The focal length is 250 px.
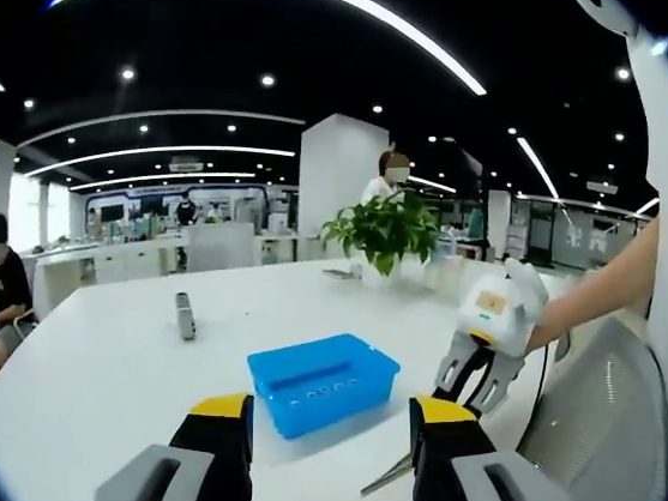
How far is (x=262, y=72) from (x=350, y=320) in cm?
287.1

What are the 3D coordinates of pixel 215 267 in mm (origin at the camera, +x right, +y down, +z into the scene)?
(-778, 102, 1530)

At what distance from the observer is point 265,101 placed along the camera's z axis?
9.449 feet

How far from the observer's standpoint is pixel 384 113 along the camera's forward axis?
10.233ft

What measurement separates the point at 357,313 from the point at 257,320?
24.7cm

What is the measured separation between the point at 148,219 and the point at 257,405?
5.353m

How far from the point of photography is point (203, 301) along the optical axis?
2.131 feet

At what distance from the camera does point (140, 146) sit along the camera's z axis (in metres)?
3.370

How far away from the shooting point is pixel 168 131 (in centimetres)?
321.6

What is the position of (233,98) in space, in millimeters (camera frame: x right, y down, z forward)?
(-1304, -2031, 2710)

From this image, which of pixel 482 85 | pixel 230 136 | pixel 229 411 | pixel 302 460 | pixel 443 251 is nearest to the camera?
pixel 229 411

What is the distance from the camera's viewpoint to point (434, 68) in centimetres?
198.9

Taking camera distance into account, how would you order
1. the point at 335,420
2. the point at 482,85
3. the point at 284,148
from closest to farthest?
the point at 335,420 < the point at 482,85 < the point at 284,148

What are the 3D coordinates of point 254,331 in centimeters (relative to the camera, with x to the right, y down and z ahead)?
(-16.6, 16.7, 49.1)

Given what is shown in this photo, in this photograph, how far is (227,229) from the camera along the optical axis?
1.597m

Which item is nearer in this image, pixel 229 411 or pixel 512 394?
pixel 229 411

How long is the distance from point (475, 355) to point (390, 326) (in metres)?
0.337

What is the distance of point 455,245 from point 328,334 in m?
0.538

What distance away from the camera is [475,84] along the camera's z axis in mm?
1732

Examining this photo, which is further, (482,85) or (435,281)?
(482,85)

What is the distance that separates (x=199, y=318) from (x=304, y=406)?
432mm

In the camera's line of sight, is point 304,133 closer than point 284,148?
Yes

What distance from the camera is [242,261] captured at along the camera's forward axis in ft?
5.383
